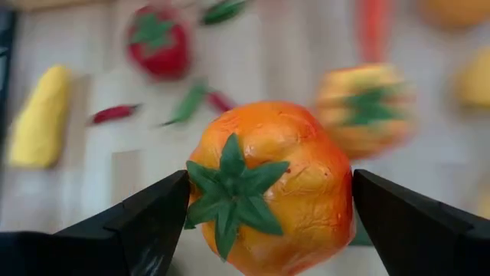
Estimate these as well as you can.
how far sideways is the orange pepper at (268, 192) from the tool tip left by 3 millimeters
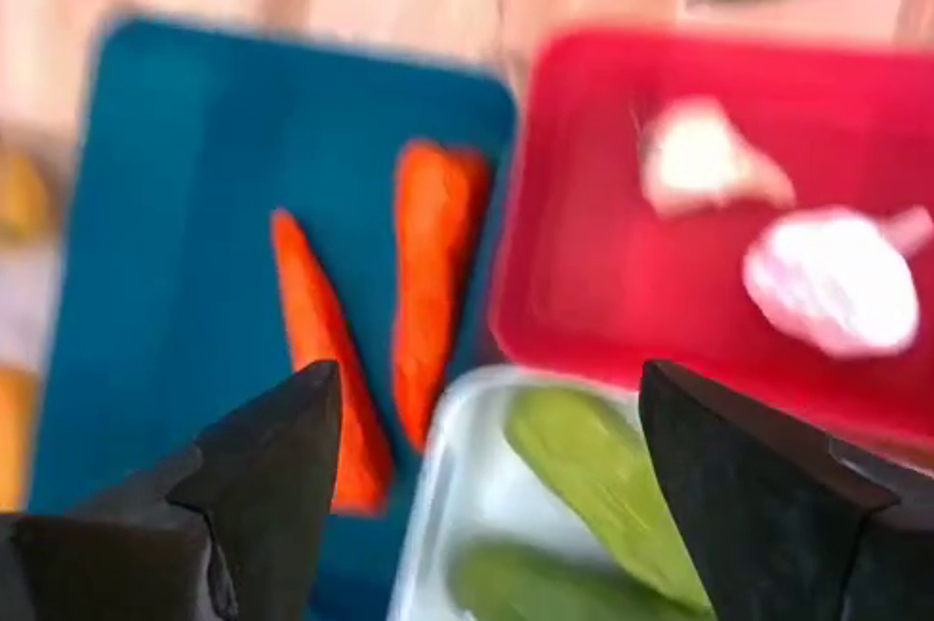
how far sideways is the blue bin at (182, 279) from the tool tip left by 146 millimeters
